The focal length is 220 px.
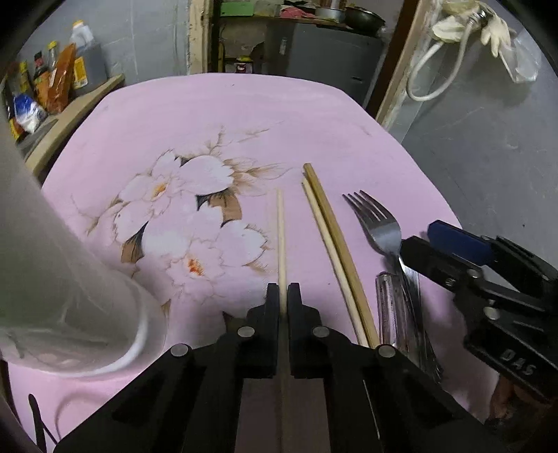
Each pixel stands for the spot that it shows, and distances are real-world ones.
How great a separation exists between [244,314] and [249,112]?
0.712 ft

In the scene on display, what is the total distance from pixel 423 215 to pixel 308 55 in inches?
37.74

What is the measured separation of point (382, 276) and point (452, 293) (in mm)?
72

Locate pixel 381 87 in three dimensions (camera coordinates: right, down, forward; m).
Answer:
(0.410, -0.599, 0.644)

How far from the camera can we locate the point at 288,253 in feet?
0.442

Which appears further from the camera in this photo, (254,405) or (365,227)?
(365,227)

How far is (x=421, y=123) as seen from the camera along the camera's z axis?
63.3 cm

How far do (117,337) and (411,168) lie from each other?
28.3 cm

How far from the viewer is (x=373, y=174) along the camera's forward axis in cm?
18.6

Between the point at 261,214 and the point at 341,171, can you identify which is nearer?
the point at 261,214

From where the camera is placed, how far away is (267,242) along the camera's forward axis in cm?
13.7

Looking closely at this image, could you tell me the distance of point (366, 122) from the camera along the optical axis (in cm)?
25.0

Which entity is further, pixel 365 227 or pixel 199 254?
pixel 365 227

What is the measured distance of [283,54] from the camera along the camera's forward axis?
0.747m

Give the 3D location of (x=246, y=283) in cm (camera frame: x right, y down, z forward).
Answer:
(-2.0, 2.8, 12.0)

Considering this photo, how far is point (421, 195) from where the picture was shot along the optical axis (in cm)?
18.0

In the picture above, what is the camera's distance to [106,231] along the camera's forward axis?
12.1 centimetres
